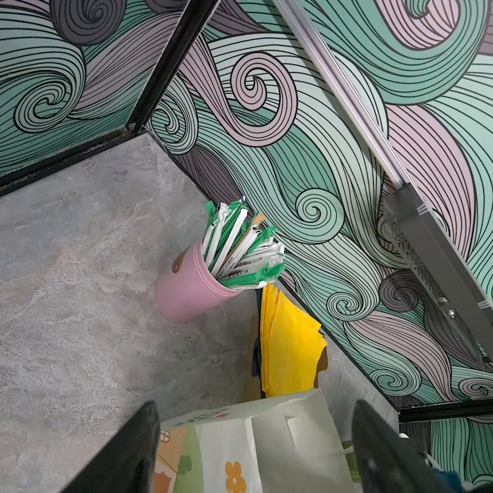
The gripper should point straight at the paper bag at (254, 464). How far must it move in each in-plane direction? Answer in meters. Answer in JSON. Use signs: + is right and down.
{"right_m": 0.001, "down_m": 0.141}
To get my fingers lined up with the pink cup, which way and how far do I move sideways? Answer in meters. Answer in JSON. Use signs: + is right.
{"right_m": -0.102}
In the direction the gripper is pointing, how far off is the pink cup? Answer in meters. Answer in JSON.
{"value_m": 0.309}
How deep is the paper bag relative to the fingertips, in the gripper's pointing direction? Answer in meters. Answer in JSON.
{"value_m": 0.060}
